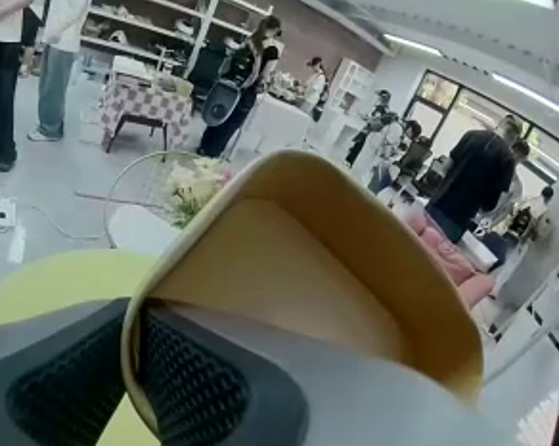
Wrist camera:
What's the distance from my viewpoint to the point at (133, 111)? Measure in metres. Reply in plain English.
Its depth is about 2.0 m.
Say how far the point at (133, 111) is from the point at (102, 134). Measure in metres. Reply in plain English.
I get 0.5 m.
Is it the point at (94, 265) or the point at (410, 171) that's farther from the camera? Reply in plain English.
I'd go with the point at (410, 171).
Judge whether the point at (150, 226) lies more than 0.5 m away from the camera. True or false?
True
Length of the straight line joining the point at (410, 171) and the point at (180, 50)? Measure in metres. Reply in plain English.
About 5.3 m apart.
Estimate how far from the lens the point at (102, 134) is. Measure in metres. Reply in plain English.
That's 2.2 m.
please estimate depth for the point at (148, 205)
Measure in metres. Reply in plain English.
2.0 m or so.
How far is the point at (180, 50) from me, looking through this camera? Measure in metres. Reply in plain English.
About 4.1 m.
